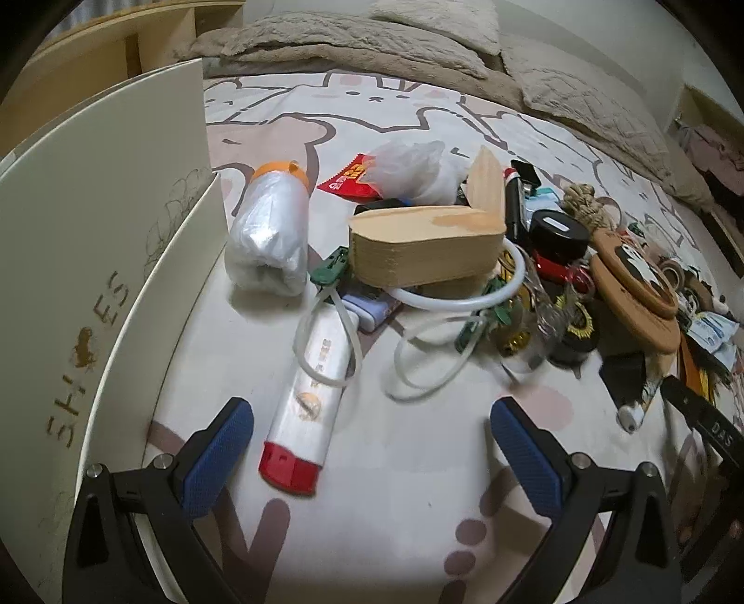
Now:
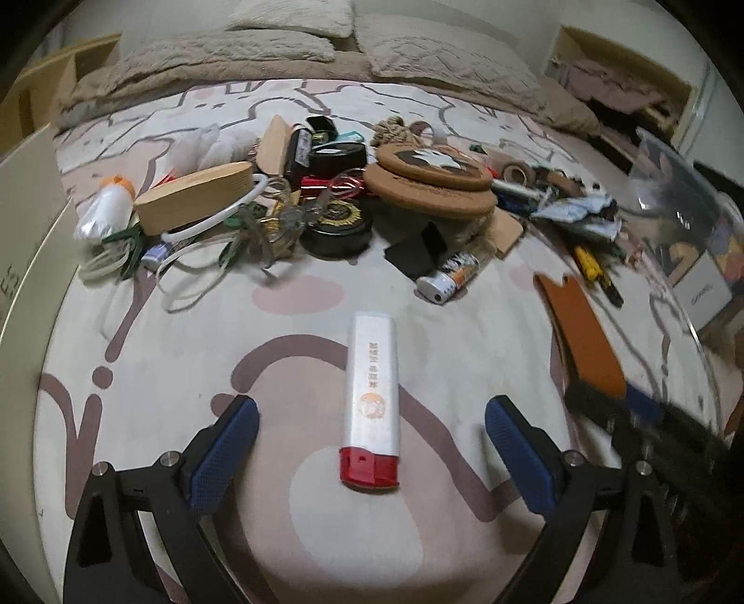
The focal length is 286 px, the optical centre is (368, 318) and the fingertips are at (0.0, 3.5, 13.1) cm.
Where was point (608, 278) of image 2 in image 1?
[714, 401]
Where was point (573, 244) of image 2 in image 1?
[699, 365]
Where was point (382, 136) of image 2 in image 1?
[578, 205]
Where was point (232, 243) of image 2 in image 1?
[474, 325]
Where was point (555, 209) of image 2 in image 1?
[698, 328]
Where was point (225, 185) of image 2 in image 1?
[481, 247]
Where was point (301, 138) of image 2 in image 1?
[520, 191]
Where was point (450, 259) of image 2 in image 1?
[641, 386]
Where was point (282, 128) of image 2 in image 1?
[496, 169]
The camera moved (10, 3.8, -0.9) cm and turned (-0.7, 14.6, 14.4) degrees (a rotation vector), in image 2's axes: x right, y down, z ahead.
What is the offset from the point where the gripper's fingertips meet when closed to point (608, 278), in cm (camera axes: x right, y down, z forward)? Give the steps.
In image 1: (714, 401)
Lens distortion: too large to triangulate
Depth ≈ 21.0 cm
Right of the camera ≈ 24.2 cm
Down from the camera ≈ -4.0 cm
From the fingertips = (right, down, depth) - fingertips = (24.2, -4.0, 21.0) - (0.0, 3.5, 13.1) = (24.2, -7.5, 7.9) cm
Between the fingers? no
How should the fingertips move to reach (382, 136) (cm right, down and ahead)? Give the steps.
In image 1: (578, 205)
Lens distortion: too large to triangulate
Depth ≈ 26.0 cm
Right of the camera ≈ 1.4 cm
Down from the camera ≈ -19.5 cm
From the fingertips = (right, down, depth) - fingertips = (1.4, -19.5, 26.0) - (0.0, 3.5, 13.1) = (1.4, -23.0, 12.9) cm
Between the fingers? no
